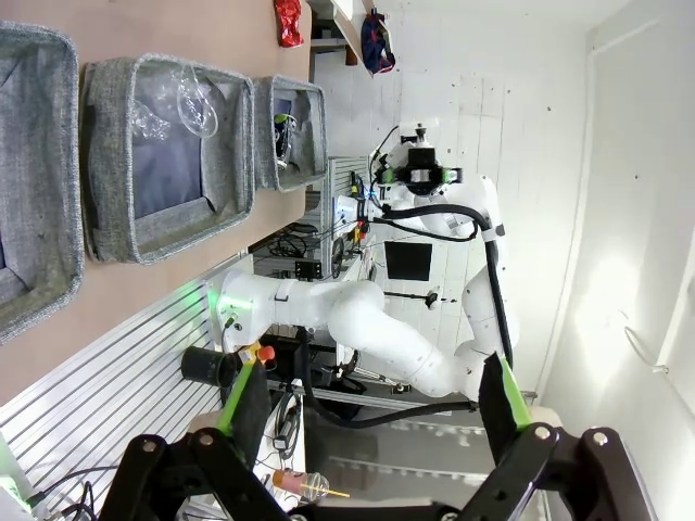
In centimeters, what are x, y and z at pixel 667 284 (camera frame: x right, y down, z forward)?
(186.7, 11.0, 179.5)

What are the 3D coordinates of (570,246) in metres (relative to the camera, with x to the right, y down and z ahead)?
(2.037, -0.180, 3.275)

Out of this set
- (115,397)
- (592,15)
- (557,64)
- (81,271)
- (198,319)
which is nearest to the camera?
(81,271)

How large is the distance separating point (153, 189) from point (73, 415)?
38.1 cm

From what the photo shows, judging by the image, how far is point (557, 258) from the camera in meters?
3.34

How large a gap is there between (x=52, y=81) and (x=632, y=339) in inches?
111.37

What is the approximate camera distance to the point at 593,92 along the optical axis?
2.87m

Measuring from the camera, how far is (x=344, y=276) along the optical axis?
7.534ft

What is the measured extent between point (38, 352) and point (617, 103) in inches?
140.16

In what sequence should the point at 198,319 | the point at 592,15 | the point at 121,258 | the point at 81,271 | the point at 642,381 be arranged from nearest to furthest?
the point at 81,271, the point at 121,258, the point at 198,319, the point at 642,381, the point at 592,15

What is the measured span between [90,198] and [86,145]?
0.182ft

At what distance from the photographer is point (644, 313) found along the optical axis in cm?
200.9

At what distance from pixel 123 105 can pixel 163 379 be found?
1.991 ft

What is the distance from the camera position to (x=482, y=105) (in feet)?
10.60

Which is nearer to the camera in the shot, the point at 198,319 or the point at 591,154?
the point at 198,319

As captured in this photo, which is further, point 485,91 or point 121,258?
point 485,91

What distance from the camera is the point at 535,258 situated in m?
3.40

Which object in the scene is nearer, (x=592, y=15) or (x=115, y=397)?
(x=115, y=397)

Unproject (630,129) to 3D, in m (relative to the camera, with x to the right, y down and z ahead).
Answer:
(2.077, -1.017, 2.288)

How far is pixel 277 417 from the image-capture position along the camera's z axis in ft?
3.72

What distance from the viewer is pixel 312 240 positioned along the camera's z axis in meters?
2.10

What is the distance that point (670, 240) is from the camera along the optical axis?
180.0 centimetres

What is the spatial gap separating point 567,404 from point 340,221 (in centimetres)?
256.7
